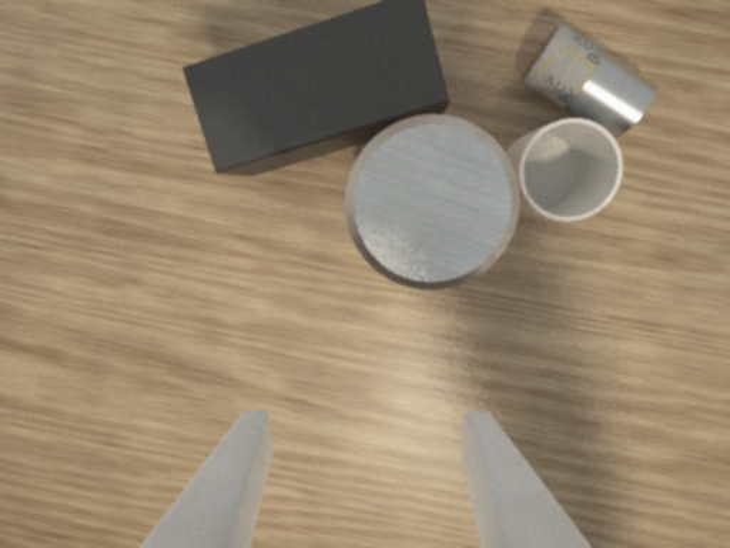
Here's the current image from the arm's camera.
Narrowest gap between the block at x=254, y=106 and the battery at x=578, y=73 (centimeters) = 4.7
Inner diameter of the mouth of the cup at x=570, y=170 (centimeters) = 4.5
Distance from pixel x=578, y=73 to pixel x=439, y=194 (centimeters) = 13.2
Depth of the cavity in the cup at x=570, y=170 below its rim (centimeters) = 5.3
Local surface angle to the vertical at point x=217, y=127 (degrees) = 90
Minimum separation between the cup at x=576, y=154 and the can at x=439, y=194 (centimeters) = 1.4
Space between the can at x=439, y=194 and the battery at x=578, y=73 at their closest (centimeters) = 5.1
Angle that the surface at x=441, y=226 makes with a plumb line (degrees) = 90
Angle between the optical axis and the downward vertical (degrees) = 10
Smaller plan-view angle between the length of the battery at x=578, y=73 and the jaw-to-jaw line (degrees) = 31
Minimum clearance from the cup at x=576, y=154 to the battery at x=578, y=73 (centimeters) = 1.0
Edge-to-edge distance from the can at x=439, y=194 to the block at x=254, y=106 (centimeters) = 0.7
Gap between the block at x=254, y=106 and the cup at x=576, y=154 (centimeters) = 4.3
